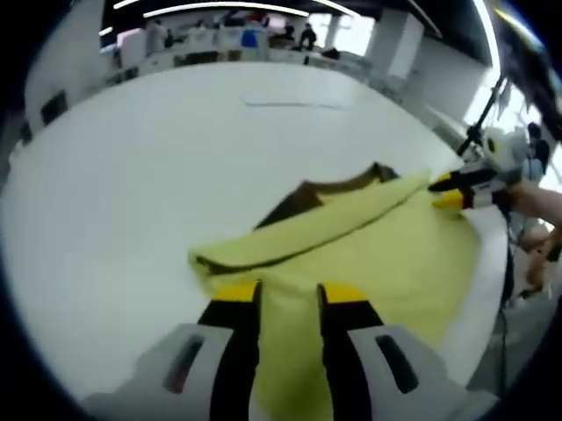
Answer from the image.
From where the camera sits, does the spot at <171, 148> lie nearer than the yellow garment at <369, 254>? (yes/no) no
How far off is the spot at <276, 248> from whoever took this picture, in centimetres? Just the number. 13.9
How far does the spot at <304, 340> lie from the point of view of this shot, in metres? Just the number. 0.102
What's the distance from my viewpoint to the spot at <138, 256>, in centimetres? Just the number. 11.4
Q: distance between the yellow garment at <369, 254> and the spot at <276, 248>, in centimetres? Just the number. 8.6
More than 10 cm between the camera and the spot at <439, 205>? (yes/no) yes
